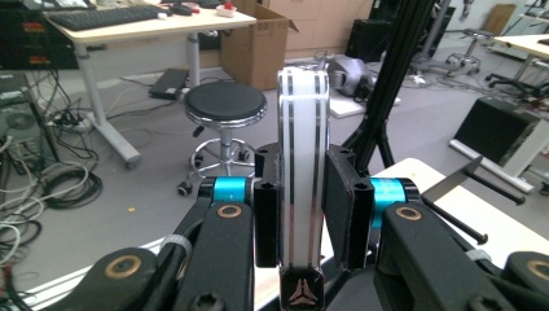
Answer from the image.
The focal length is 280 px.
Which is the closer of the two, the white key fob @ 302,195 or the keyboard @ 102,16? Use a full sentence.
Checking the white key fob @ 302,195 against the keyboard @ 102,16, the one with less depth is the white key fob.
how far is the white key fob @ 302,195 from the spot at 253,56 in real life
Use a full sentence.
As the crow flies, the spot at 253,56 to the white key fob @ 302,195 is 2.11 m.
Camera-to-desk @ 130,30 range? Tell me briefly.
The depth of the desk @ 130,30 is 1.06 m.
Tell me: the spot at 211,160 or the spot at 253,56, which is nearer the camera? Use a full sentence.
Between the spot at 211,160 and the spot at 253,56, the one closer to the camera is the spot at 211,160.
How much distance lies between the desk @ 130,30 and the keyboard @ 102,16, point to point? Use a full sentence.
The desk @ 130,30 and the keyboard @ 102,16 sit about 0.13 m from each other.
